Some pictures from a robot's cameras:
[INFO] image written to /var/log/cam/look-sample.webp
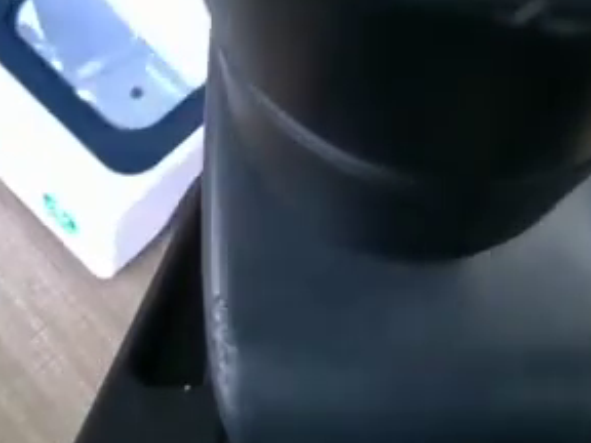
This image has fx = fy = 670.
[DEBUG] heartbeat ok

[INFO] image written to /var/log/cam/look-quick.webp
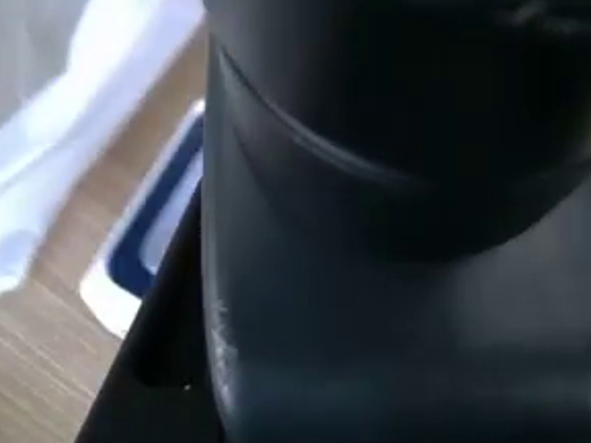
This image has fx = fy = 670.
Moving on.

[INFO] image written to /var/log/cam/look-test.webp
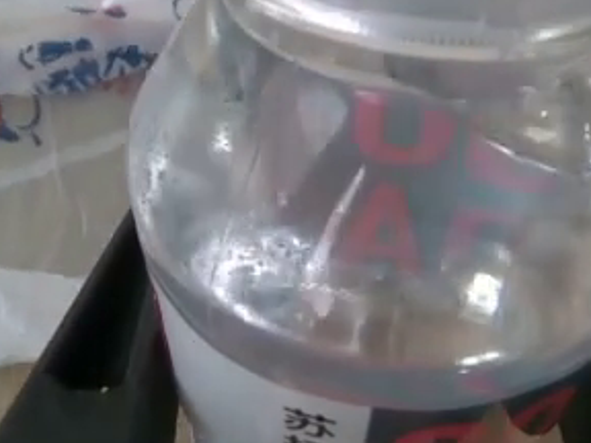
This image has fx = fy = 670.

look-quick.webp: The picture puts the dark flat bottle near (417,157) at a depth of 49 mm.
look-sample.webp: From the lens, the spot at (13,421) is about 223 mm away.
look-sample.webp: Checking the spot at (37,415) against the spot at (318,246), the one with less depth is the spot at (318,246).
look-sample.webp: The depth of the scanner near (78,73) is 207 mm.
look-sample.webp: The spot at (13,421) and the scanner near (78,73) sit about 118 mm from each other.
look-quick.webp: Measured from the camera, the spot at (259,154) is 63 mm away.
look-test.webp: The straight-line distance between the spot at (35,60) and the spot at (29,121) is 32 mm.
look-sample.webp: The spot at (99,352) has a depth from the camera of 235 mm.
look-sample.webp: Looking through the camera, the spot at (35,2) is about 213 mm away.
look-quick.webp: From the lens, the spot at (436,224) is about 59 mm away.
